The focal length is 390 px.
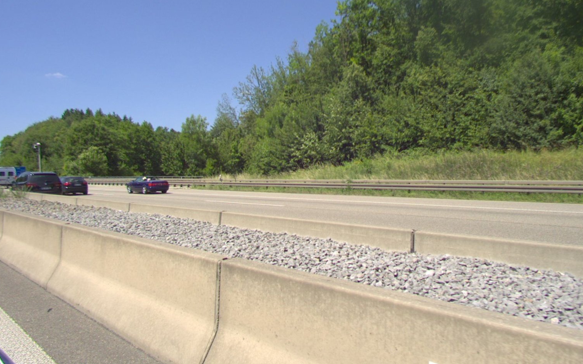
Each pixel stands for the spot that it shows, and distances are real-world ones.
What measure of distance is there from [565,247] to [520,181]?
12638 millimetres

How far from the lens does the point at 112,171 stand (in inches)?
3035

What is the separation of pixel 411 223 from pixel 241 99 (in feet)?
165

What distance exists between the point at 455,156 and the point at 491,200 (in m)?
6.99

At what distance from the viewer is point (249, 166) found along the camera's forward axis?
1961 inches

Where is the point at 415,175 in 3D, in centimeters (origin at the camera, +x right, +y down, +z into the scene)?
(789, -42, 2431)

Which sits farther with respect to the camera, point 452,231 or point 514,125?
point 514,125

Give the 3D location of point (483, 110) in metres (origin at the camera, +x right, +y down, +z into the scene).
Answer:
(13.05, -4.75, 25.65)

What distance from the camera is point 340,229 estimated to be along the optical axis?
974cm

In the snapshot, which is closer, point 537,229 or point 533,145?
point 537,229

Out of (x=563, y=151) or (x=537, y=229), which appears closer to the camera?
(x=537, y=229)

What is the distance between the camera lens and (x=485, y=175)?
68.2ft

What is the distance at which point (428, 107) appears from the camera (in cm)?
2994

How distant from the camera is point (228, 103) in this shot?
71.8 meters

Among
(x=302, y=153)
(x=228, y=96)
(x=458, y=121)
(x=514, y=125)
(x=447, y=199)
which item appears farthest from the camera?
(x=228, y=96)

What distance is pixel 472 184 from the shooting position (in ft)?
66.5

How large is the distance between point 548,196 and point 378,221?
1085 cm

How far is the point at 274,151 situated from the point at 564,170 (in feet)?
78.8

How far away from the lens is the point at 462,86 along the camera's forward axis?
92.0 ft

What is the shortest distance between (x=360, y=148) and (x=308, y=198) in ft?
41.7

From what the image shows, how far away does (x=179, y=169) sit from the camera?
51.2 m

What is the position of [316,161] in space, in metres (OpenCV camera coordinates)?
(2.39, -1.89, 35.48)

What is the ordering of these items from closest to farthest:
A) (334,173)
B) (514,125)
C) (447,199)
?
(447,199) < (514,125) < (334,173)
